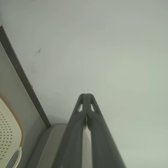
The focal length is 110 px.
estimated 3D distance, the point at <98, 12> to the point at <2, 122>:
54cm
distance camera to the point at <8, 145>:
42cm
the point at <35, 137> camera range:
70cm
